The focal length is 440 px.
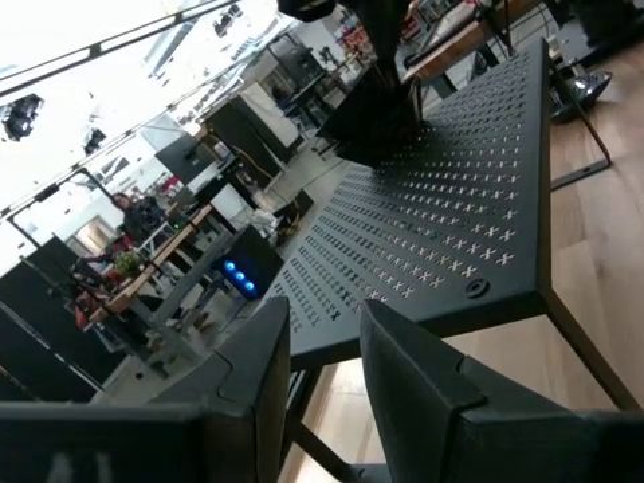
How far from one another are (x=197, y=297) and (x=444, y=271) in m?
3.555

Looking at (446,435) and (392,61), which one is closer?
(446,435)

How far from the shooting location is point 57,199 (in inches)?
125.31

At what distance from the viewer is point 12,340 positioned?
3.203 m

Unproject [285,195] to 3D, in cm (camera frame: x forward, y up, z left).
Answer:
(355.7, 37.8, 30.9)

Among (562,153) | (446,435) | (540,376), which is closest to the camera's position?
(446,435)

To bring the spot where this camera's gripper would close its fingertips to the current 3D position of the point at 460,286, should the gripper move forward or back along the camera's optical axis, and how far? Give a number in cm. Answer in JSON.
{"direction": "forward", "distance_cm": 8.2}

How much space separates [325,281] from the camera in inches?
11.93

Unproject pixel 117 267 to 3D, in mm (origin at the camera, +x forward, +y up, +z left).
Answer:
(3249, -202, 1584)

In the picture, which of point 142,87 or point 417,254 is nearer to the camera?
point 417,254

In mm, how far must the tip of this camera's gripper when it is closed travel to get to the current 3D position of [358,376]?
344

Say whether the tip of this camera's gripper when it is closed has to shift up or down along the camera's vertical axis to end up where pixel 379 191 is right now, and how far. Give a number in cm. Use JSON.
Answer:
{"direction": "up", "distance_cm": 6.2}

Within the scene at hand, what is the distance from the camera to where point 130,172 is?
3.281 metres

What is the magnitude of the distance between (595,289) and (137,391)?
12.086 feet

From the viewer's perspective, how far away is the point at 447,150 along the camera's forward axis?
323 mm

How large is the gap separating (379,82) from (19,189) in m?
3.580

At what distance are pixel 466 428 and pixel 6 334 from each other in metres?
4.056

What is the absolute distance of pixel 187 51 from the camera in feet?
10.965

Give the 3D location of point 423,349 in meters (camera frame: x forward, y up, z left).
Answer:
(0.077, -0.019, -0.018)

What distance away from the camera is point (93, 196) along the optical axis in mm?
3258

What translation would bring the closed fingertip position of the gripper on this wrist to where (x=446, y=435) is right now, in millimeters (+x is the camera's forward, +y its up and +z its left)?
(-47, -7, -15)

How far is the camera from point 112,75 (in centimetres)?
317.6

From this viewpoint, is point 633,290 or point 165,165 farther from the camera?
point 165,165

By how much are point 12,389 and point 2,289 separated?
787 mm

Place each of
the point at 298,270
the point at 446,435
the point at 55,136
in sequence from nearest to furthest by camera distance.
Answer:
1. the point at 446,435
2. the point at 298,270
3. the point at 55,136

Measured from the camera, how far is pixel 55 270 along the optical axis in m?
3.224

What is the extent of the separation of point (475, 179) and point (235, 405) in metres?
0.235
